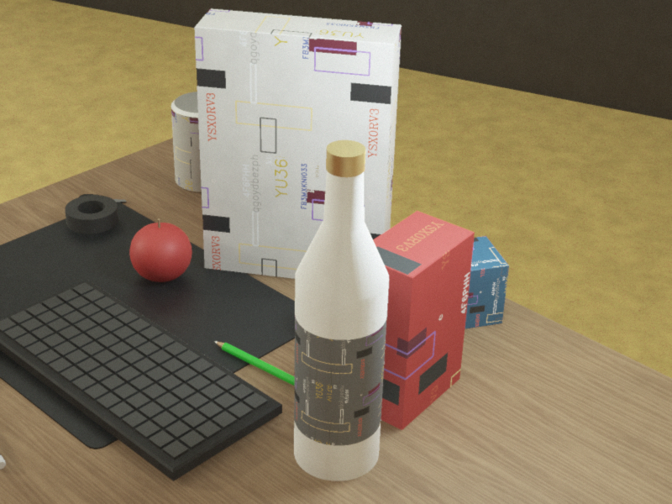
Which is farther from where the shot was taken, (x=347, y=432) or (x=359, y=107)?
(x=359, y=107)

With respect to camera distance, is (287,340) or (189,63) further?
(189,63)

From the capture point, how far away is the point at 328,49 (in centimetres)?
111.3

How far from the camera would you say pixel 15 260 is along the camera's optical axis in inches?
50.25

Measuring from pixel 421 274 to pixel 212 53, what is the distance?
33.8 cm

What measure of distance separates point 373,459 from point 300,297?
0.180m

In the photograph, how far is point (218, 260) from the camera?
1.263 metres

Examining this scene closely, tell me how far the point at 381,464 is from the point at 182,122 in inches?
21.94

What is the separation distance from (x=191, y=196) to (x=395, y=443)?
519 millimetres

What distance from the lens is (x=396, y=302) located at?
38.64 inches

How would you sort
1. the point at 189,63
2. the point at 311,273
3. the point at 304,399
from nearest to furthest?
1. the point at 311,273
2. the point at 304,399
3. the point at 189,63

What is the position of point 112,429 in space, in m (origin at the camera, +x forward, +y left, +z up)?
(1.018, 0.200, -0.159)

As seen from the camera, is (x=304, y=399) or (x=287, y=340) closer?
(x=304, y=399)

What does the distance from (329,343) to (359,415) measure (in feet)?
0.261

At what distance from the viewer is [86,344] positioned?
1118 mm

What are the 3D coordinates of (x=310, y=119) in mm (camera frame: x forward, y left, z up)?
(1155, 26, 135)

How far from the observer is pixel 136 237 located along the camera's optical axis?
1224mm

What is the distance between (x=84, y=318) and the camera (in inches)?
45.47

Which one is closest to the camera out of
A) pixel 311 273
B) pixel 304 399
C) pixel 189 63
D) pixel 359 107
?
pixel 311 273

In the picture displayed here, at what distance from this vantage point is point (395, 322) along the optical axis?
3.255 ft

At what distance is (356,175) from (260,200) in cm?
36.7

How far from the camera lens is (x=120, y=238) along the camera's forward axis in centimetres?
132.3

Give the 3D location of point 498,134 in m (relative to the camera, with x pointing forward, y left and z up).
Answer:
(3.679, -0.527, 0.380)
